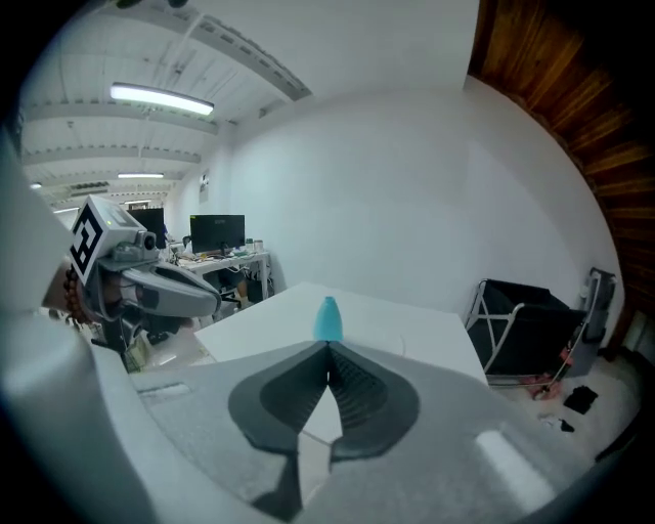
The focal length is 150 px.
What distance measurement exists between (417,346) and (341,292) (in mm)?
446

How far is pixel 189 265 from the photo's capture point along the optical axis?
1.08 metres

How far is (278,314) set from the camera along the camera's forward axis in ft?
1.78

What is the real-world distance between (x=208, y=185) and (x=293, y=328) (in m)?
3.04

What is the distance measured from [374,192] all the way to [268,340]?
1303 millimetres

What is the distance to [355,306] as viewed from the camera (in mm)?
636

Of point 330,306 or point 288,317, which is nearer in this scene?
point 330,306

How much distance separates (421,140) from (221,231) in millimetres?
2057

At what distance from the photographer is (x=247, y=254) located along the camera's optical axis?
1605mm

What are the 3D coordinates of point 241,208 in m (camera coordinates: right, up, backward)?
(-1.339, 0.820, -2.073)

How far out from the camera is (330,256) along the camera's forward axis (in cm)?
156.6

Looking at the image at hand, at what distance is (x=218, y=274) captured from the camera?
160.2cm

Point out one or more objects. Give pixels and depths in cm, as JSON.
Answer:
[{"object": "bottle", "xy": [328, 318], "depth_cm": 36.0}]

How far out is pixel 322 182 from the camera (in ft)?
4.69

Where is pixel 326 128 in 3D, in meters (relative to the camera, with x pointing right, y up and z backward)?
(-0.027, 1.359, -1.271)

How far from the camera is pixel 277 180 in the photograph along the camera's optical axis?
1.67 m

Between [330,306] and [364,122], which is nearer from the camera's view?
[330,306]

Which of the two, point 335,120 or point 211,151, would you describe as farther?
point 211,151
